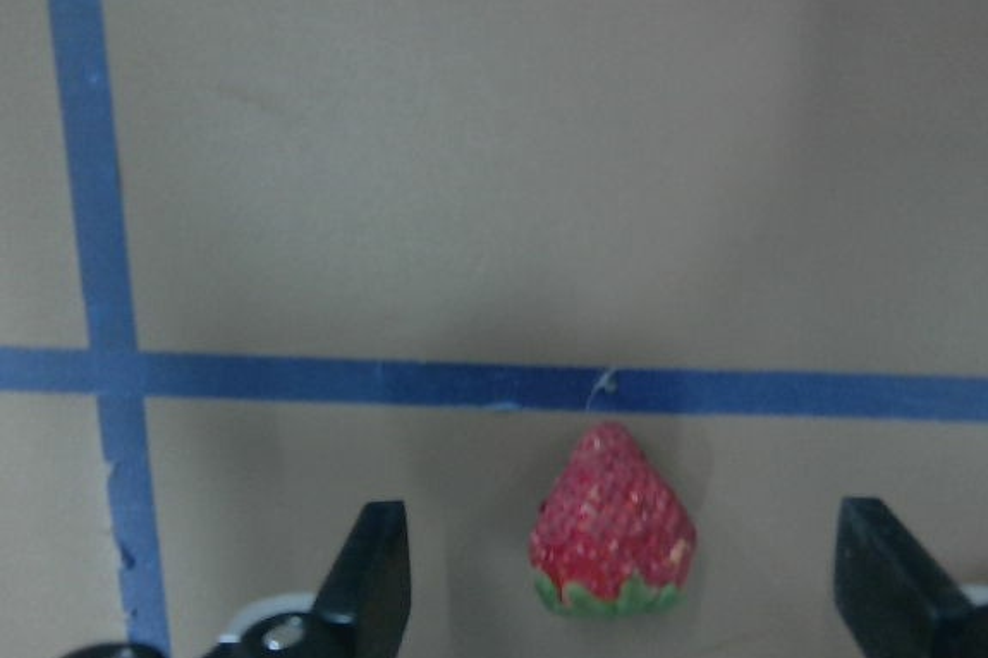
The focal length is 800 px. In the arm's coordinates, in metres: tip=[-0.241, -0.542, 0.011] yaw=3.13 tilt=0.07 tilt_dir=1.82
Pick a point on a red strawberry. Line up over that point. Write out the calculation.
Red strawberry: pixel (612, 538)
Spot straight below the gripper: (621, 532)
Offset right in the picture ≈ -0.003 m
Offset up in the picture ≈ 0.006 m
Picture right, in the arm's axes = (cos(yaw), sin(yaw)) = (cos(3.13), sin(3.13)) = (-1.000, 0.012)
Picture up, in the arm's axes = (-sin(yaw), cos(yaw)) = (-0.012, -1.000)
Move = offset right × picture right + offset up × picture up = -0.003 × (-1.000, 0.012) + 0.006 × (-0.012, -1.000) = (0.003, -0.006) m
Goal = tip + move = (-0.241, -0.542) + (0.003, -0.006) = (-0.238, -0.548) m
Length of the move = √(0.003² + (-0.006)²) = 0.007 m
Already lined up (within 0.02 m)? 0.007 < 0.02, so yes
